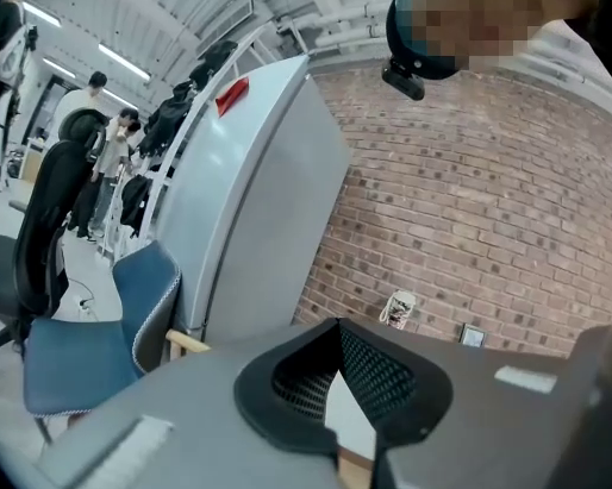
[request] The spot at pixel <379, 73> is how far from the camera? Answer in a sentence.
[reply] From where the picture was taken, the spot at pixel <379, 73> is about 0.870 meters away.
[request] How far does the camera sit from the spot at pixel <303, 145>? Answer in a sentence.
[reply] The camera is separated from the spot at pixel <303, 145> by 0.533 meters.
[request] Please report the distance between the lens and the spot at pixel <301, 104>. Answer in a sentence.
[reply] The camera is separated from the spot at pixel <301, 104> by 0.455 meters.
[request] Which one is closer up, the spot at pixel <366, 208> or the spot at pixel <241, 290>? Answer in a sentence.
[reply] Of the two, the spot at pixel <366, 208> and the spot at pixel <241, 290>, the one nearest the camera is the spot at pixel <241, 290>.
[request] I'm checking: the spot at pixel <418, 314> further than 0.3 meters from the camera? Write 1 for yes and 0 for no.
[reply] 1
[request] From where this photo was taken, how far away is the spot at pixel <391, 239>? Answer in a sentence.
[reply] In this image, the depth of the spot at pixel <391, 239> is roughly 0.734 meters.
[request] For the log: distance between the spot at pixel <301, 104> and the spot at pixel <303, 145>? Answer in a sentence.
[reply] Going straight from the spot at pixel <301, 104> to the spot at pixel <303, 145> covers 0.129 meters.
